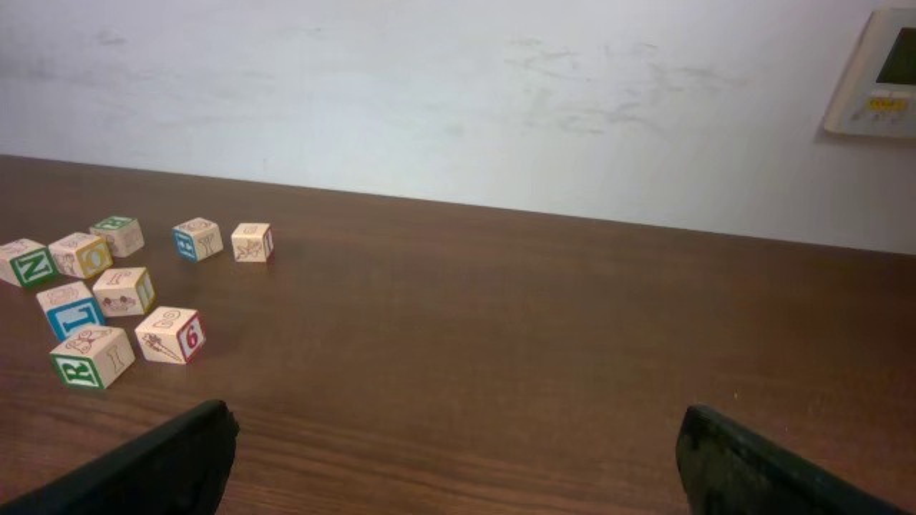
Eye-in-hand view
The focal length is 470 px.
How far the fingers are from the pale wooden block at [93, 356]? around 314 mm
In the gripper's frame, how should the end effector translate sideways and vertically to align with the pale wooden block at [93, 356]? left by 237 mm and down by 114 mm
